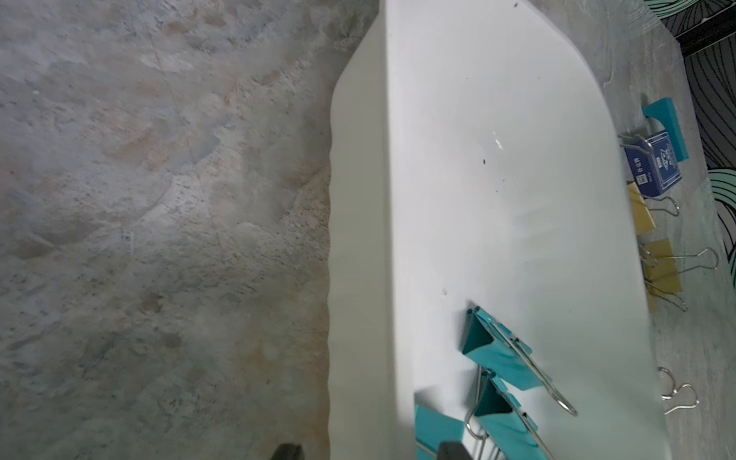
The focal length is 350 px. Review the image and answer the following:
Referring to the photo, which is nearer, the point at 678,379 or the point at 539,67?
the point at 539,67

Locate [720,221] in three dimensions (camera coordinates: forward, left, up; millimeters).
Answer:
(604, -609, 12)

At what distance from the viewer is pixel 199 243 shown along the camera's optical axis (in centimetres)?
12.7

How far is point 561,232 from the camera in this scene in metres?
0.211

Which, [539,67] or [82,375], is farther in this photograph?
[539,67]

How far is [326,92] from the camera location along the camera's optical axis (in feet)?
0.578

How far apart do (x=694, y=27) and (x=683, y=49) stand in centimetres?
3.2

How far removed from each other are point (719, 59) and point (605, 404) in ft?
2.484

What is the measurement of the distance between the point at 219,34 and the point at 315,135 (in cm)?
5.3

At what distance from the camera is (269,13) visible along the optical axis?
0.168 m

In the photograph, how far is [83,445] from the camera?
9.7cm

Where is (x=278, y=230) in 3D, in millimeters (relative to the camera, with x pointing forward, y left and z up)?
(145, 37, -1)

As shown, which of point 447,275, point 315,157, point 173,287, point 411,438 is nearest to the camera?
point 411,438

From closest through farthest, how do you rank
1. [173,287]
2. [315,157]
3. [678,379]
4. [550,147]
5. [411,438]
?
[411,438], [173,287], [315,157], [550,147], [678,379]

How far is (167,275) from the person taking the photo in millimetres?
119

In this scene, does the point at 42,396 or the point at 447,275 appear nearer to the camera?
the point at 42,396

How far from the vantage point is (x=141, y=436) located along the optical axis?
0.104 m

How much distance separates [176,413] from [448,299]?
13.0cm

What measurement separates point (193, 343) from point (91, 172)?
0.201ft

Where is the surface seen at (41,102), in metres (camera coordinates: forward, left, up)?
(0.113, 0.101, 0.036)

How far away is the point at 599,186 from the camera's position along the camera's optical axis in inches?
7.89

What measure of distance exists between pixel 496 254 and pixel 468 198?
1.45 inches

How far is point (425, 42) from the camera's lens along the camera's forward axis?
0.584 feet
